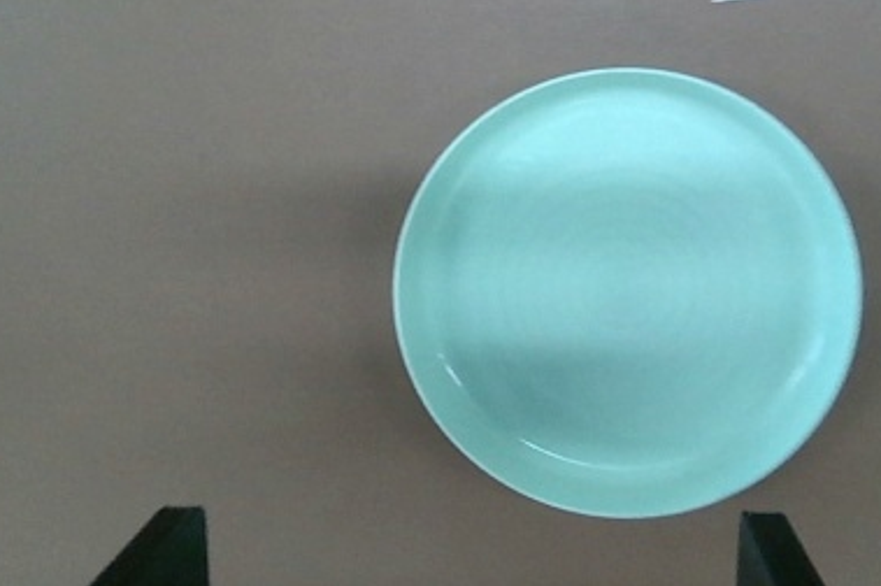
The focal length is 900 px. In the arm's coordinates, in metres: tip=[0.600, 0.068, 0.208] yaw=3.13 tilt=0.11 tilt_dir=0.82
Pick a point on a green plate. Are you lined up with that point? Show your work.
Green plate: pixel (626, 291)
Spot straight below the gripper: (547, 255)
Gap right in the picture: about 0.032 m
Gap up in the picture: about -0.016 m
Picture right, in the arm's axes = (cos(yaw), sin(yaw)) = (cos(3.13), sin(3.13)) = (-1.000, 0.012)
Picture up, in the arm's axes = (-sin(yaw), cos(yaw)) = (-0.012, -1.000)
Move = gap right * picture right + gap up * picture up = 0.032 * (-1.000, 0.012) + (-0.016) * (-0.012, -1.000) = (-0.032, 0.016) m
New position = tip + move = (0.600, 0.068) + (-0.032, 0.016) = (0.568, 0.084) m
Distance to move = sqrt((-0.032)^2 + 0.016^2) = 0.036 m
Lined up (within 0.02 m)? 0.036 >= 0.02, so no
